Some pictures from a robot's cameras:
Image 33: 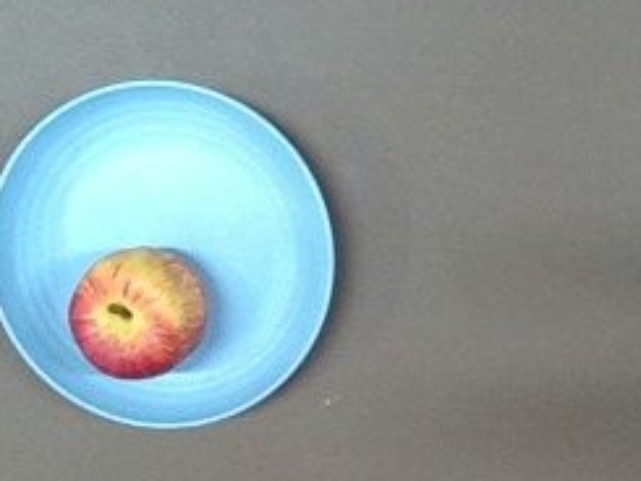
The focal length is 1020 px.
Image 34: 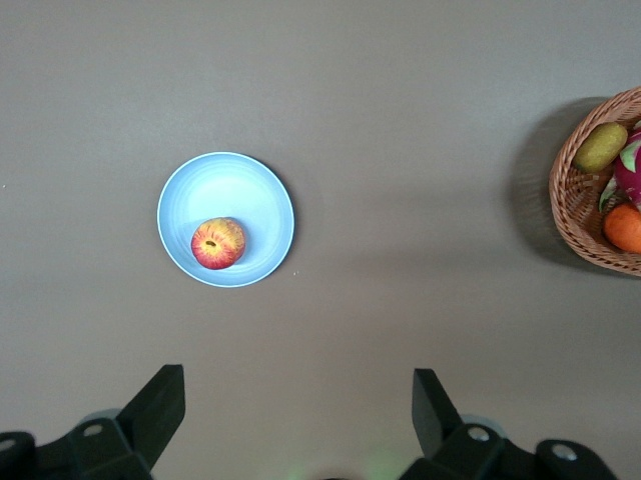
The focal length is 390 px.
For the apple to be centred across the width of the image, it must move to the right.
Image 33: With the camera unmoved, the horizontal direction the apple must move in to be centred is right.
